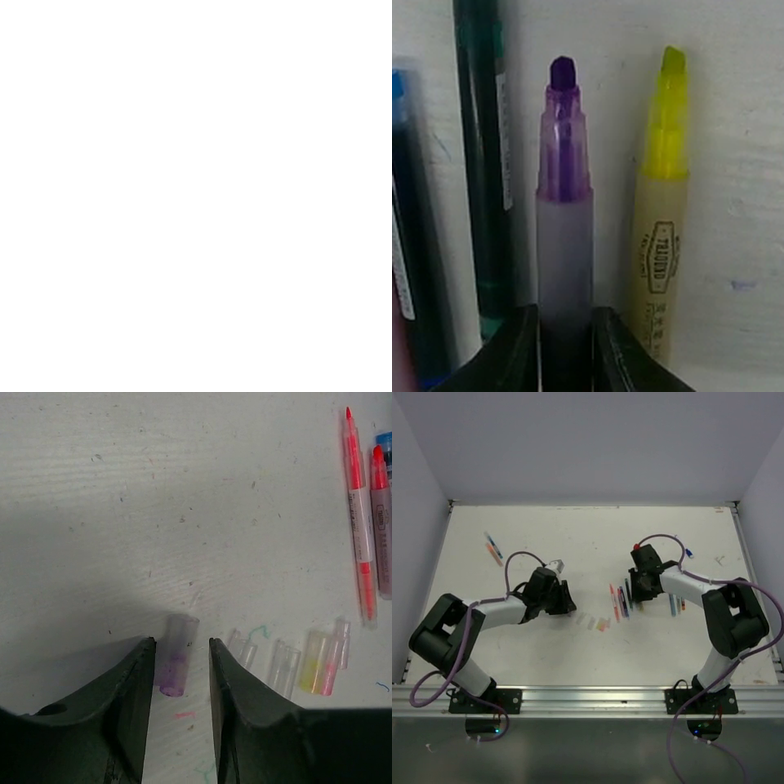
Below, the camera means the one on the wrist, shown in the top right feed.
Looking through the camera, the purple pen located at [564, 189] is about 0.12 m away.
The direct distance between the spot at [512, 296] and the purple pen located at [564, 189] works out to 0.04 m.
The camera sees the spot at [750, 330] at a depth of 0.15 m.
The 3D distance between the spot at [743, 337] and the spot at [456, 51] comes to 0.09 m.
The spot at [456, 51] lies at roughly 0.13 m from the camera.
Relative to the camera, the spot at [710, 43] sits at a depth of 0.13 m.
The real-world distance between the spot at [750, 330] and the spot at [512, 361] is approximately 0.07 m.
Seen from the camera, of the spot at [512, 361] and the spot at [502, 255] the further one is the spot at [502, 255].
